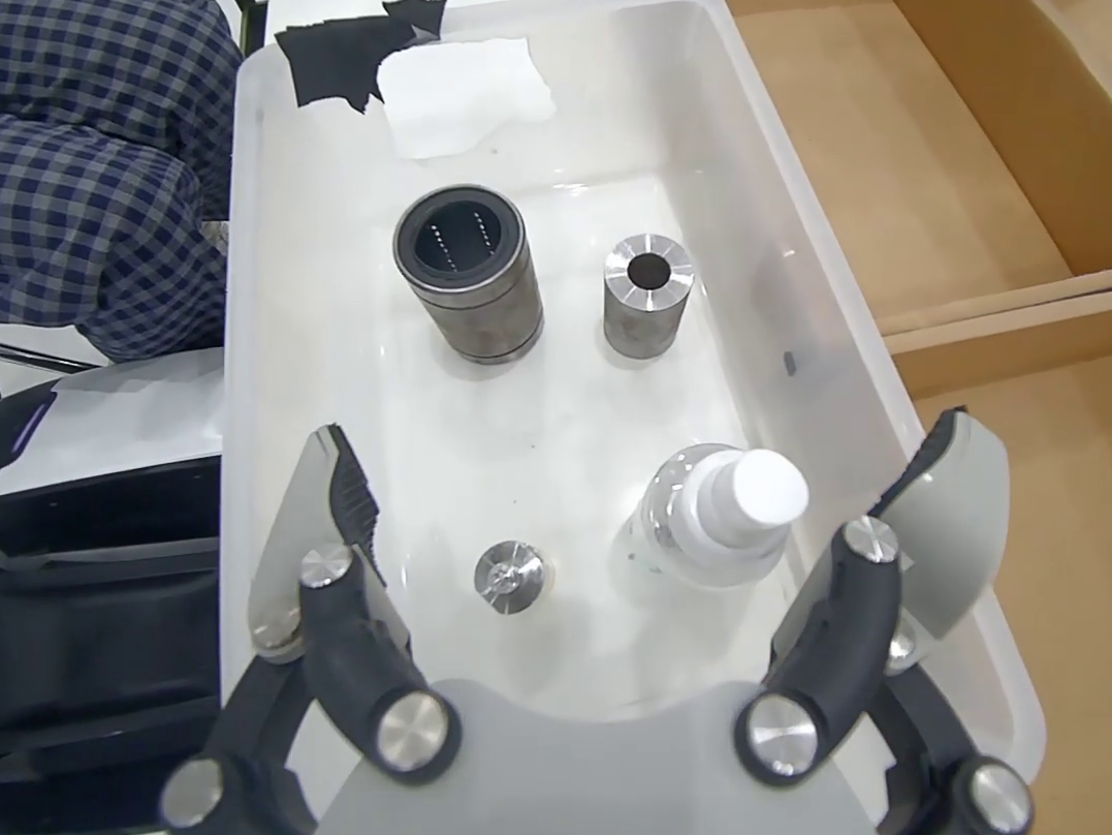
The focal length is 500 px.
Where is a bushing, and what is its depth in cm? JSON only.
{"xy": [644, 296], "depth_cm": 20.5}
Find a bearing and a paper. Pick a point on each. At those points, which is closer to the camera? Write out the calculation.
Bearing: at (470, 284), depth ≈ 18.4 cm
Paper: at (459, 99), depth ≈ 22.2 cm
Compare the depths: 18.4 < 22.2
Closer to the camera: bearing
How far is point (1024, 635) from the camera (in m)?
0.207
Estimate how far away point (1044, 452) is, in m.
0.235
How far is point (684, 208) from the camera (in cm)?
27.5
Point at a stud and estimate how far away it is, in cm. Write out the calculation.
Location: (508, 574)
Edge pixels: (486, 600), (536, 550)
Size in pixels = √((536 - 486)² + (600 - 550)²) = 71 px
Actual size ≈ 2.4 cm
Distance from the camera = focal length × actual size / size in pixels = 500 × 2.4 / 71 = 16.9 cm
